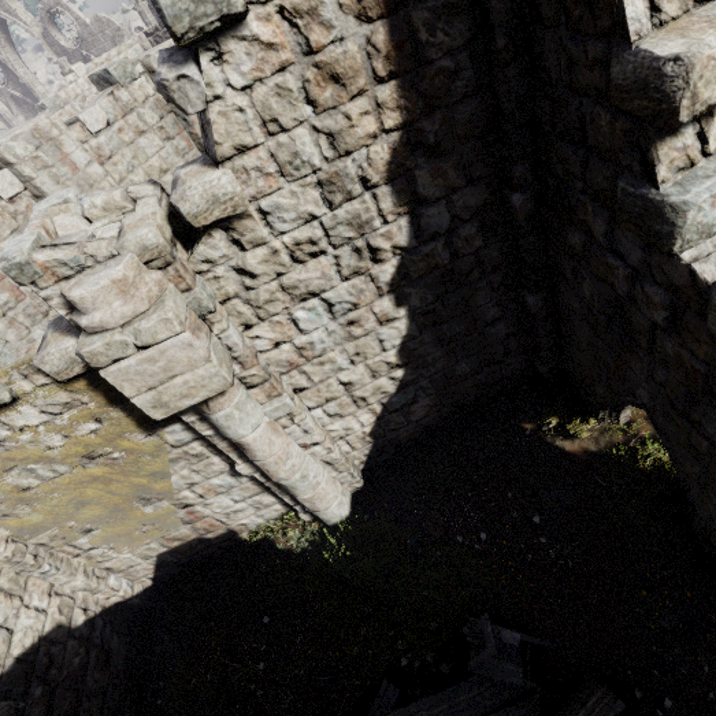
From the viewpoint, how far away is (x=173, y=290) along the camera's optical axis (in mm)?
4506

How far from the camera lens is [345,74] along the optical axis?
3951mm

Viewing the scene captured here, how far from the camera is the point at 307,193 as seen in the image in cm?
460

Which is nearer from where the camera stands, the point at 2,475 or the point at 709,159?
the point at 709,159

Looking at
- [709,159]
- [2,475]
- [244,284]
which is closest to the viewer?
[709,159]

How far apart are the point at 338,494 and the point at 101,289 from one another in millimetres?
5211

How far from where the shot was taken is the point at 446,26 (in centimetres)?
390

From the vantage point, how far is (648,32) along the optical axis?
284cm

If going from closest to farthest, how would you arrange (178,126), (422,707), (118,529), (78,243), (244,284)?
(78,243)
(244,284)
(422,707)
(118,529)
(178,126)

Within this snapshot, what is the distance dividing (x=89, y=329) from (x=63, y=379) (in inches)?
57.0

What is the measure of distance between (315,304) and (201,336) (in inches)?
58.0

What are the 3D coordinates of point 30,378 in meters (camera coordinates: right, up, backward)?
(-3.84, -0.22, -5.27)

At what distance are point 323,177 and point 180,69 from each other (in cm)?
157

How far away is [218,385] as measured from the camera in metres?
4.97

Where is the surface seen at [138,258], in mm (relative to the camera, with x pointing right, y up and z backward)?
(-2136, 989, -4283)

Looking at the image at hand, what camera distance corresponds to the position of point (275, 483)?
291 inches

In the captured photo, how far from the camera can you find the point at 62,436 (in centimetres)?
598

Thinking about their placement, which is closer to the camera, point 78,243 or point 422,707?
point 78,243

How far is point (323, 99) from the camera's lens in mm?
4046

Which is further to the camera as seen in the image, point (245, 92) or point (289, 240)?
point (289, 240)

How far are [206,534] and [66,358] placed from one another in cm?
471

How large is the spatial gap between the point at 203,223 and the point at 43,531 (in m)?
5.98

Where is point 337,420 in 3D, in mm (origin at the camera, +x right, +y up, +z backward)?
(-324, -1000, -7201)
